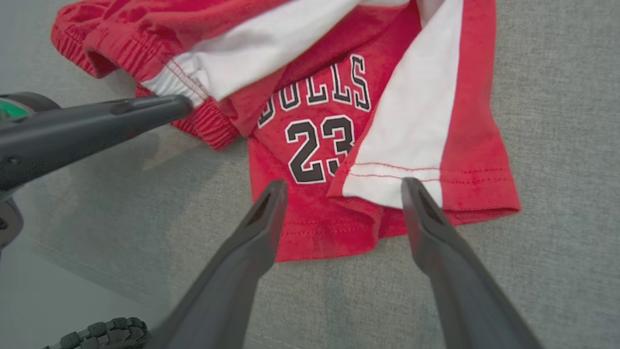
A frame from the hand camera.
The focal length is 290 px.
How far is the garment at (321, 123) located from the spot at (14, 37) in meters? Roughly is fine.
roughly 0.48 meters
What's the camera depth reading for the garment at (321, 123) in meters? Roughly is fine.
roughly 0.13 meters
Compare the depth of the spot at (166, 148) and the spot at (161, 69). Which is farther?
the spot at (166, 148)
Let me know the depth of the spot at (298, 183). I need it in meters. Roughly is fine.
roughly 0.14 meters
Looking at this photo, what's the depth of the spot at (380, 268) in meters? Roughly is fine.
roughly 0.14 meters
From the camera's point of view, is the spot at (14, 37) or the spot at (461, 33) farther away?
the spot at (14, 37)
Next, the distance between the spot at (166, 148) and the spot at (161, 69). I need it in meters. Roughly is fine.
roughly 0.08 meters
